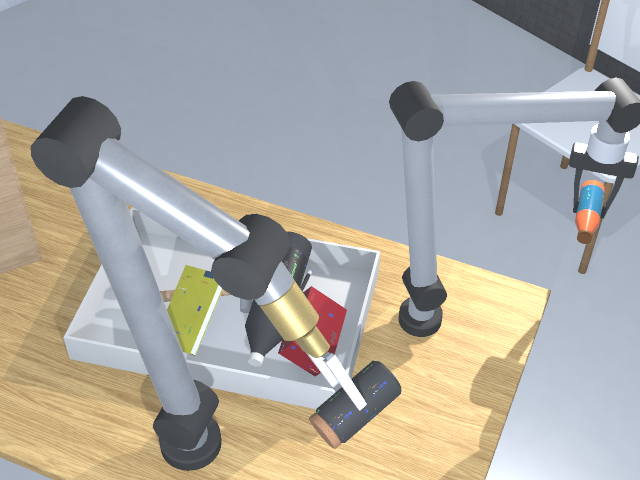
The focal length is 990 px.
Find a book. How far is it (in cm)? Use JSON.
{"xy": [193, 306], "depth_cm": 210.0}
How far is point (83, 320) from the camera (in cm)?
214.9
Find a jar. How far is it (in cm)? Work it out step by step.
Pixel: (345, 413)
Edges: (320, 435), (392, 373)
Span in the image = √((392 − 320)² + (435 − 373)²) = 95 px
Actual span ≈ 15.7 cm
Depth = focal length × actual span ÷ span in the image = 990 × 15.7 ÷ 95 = 163.6 cm
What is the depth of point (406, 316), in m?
2.172
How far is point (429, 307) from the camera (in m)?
2.113
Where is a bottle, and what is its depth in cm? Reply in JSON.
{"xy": [589, 210], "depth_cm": 208.6}
